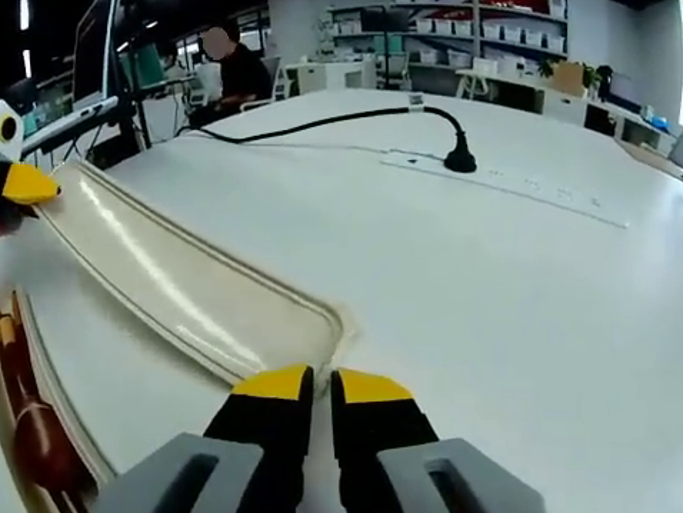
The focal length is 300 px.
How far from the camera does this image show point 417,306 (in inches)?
6.28

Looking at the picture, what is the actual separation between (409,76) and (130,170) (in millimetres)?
4788

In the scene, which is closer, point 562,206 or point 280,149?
point 562,206

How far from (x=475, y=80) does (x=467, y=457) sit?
138.31 inches

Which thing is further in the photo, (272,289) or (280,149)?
(280,149)

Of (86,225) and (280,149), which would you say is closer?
(86,225)

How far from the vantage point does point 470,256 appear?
0.624 ft

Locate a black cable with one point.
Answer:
(342, 119)

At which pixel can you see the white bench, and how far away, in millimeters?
[556,306], 147 millimeters

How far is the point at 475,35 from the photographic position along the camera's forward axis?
3169 millimetres

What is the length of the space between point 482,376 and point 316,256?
12.5cm

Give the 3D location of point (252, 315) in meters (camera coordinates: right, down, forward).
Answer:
(-0.043, 0.029, 0.140)

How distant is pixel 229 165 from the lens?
1.136 ft

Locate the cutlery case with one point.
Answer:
(30,432)

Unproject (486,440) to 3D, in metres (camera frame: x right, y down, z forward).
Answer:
(0.060, 0.077, 0.096)

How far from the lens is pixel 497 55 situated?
10.418 ft

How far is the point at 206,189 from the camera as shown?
0.964 feet

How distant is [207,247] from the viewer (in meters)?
0.15

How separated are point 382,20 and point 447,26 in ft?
4.90

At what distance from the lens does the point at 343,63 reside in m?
2.88
